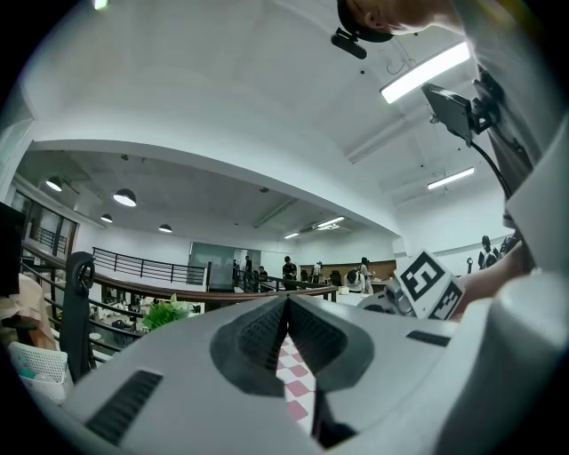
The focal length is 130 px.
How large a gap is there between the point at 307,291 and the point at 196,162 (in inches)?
70.35

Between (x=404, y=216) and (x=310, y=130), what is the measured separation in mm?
3904

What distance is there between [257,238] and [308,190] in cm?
462.4

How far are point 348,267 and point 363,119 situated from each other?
4.807 meters

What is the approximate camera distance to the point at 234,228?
5.553 meters

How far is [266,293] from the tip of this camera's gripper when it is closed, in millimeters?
1219

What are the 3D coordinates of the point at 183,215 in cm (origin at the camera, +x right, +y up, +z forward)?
(-403.6, 55.9, 465.8)

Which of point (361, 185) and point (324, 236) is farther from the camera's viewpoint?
point (324, 236)

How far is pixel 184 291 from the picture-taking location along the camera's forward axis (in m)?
0.855

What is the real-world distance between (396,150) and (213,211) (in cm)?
585.1

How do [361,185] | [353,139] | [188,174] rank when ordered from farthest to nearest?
[188,174]
[361,185]
[353,139]

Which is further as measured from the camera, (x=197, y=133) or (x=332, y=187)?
(x=332, y=187)

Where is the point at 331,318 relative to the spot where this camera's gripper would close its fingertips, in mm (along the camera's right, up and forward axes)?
(19, 3, -45)

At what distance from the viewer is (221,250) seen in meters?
5.525

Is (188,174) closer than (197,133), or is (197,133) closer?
(197,133)

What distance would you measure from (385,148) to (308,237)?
4650 mm

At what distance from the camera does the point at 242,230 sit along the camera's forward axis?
5.701 m

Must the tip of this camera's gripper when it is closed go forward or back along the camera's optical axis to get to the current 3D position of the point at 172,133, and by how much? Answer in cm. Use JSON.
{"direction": "forward", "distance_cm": 79.0}

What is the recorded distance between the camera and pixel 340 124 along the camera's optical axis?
77.05 inches

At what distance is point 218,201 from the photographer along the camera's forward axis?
13.849 ft

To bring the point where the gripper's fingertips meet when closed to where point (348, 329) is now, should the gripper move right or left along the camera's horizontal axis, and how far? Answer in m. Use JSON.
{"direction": "right", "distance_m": 0.023}

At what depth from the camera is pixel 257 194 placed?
3.912 m

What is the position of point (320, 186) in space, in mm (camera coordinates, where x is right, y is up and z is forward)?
(508, 601, 1778)

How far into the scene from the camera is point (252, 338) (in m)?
0.064

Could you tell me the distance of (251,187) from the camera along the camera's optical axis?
3.587 meters

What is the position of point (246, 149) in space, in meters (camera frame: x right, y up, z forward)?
(-0.398, 0.855, 1.287)

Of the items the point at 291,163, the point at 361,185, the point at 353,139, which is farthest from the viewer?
the point at 361,185
